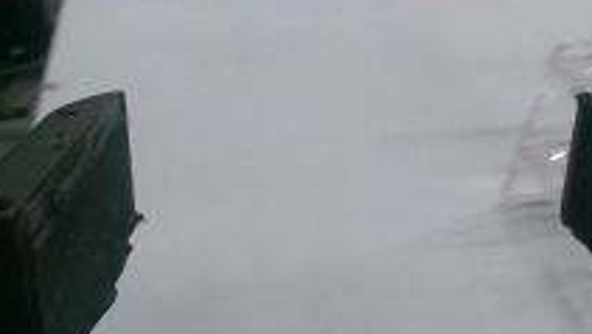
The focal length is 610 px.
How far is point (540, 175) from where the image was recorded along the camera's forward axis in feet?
0.869

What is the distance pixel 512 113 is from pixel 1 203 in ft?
0.890

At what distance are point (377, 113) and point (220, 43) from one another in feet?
0.335

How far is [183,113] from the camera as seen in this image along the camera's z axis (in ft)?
0.943

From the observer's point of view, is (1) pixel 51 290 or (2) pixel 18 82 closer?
(1) pixel 51 290

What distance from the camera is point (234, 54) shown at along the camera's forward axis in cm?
32.8

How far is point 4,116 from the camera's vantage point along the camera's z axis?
4.324 ft

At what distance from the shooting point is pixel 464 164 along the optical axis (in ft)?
0.881

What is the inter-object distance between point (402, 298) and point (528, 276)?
49mm

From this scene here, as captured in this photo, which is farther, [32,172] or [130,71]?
[130,71]

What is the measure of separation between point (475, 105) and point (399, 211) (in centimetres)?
8.8

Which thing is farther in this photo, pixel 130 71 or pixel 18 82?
pixel 18 82

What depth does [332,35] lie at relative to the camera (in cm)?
34.9

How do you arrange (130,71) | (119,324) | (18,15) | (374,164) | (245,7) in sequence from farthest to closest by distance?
1. (18,15)
2. (245,7)
3. (130,71)
4. (374,164)
5. (119,324)

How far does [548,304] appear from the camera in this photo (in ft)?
0.709

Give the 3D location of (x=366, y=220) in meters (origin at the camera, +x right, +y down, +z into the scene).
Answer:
(0.027, 0.020, 0.242)

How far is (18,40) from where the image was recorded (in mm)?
1356

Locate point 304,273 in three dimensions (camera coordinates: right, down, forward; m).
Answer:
(0.003, 0.038, 0.222)

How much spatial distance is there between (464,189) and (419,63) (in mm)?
99

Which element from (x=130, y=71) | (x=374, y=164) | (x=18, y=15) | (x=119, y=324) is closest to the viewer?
(x=119, y=324)

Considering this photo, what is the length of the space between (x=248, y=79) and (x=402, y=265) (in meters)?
0.133

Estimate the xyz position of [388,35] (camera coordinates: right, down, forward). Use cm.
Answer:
(5.4, -7.7, 35.2)

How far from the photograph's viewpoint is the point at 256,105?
29.5 centimetres
